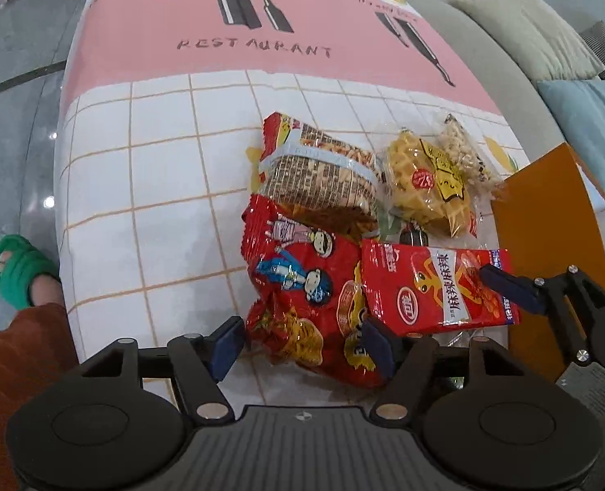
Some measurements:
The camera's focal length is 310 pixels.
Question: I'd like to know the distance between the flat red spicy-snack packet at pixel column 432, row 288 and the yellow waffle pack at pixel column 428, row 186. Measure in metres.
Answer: 0.084 m.

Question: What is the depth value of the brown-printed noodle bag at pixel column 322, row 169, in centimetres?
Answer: 16.9 cm.

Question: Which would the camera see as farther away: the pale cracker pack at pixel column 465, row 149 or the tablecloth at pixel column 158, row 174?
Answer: The pale cracker pack.

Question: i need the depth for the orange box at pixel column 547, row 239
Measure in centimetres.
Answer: 21.3 cm.

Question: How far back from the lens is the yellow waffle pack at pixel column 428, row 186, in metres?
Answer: 0.213 m.

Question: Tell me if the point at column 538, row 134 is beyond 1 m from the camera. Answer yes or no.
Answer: No.

